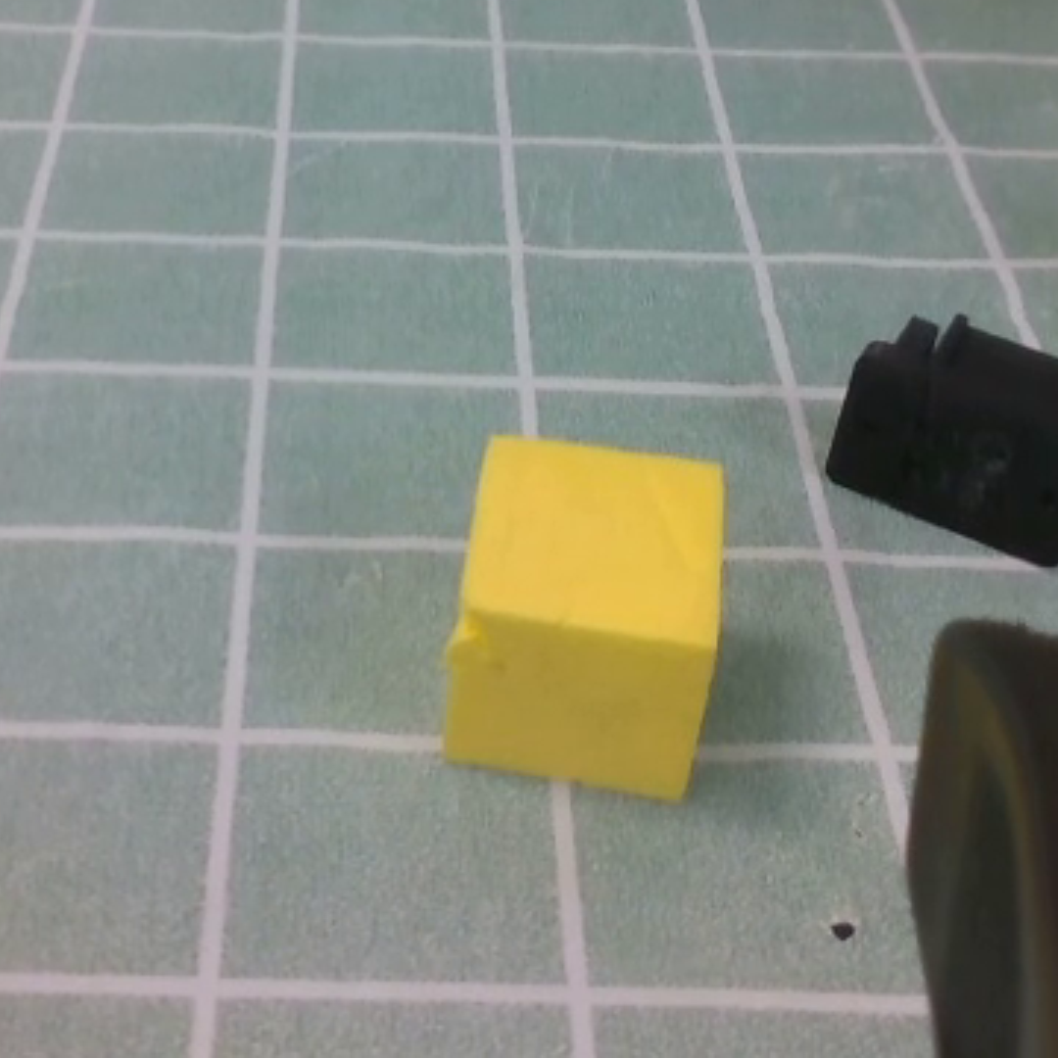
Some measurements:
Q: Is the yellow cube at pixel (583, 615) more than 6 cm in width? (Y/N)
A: N
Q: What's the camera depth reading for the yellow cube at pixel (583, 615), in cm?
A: roughly 23.7 cm
